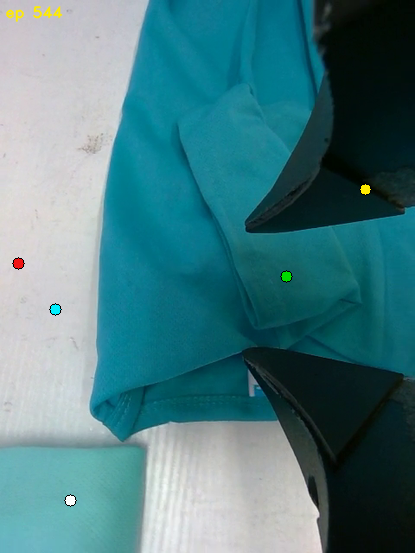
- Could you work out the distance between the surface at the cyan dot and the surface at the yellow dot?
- About 0.170 m.
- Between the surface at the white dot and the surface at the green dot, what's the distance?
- About 0.138 m.
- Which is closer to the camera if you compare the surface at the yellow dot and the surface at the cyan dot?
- The surface at the yellow dot.
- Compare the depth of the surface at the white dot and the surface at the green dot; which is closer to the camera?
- The surface at the white dot.
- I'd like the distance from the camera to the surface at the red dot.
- About 0.198 m.
